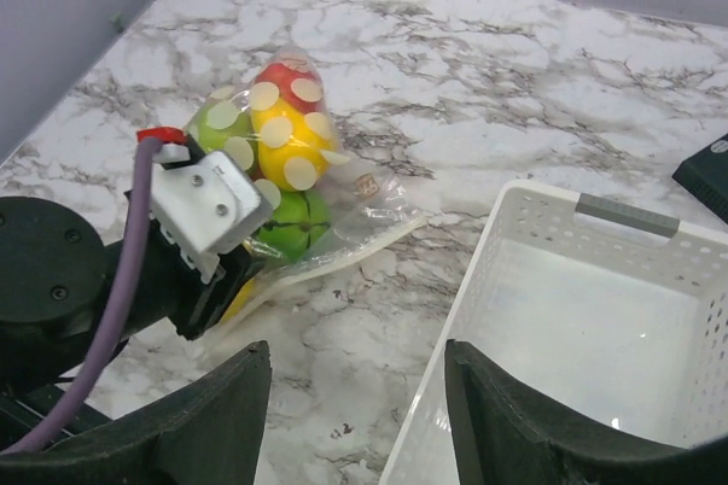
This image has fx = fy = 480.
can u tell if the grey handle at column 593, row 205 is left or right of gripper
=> right
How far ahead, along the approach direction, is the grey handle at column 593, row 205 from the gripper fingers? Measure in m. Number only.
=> 0.230
